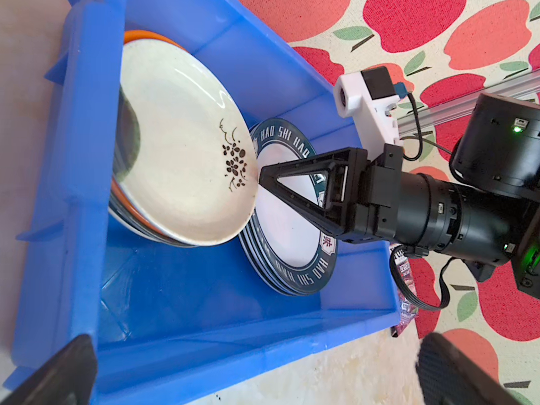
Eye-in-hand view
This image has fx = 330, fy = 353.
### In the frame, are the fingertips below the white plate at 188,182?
Yes.

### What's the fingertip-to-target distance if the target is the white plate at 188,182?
~17.1 cm.

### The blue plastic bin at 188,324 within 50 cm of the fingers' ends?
Yes.

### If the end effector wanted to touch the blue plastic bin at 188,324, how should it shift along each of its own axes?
Left 5.3 cm / down 13.8 cm / forward 11.7 cm.

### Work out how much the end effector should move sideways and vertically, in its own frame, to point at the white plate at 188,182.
Left 5.1 cm / down 4.1 cm.

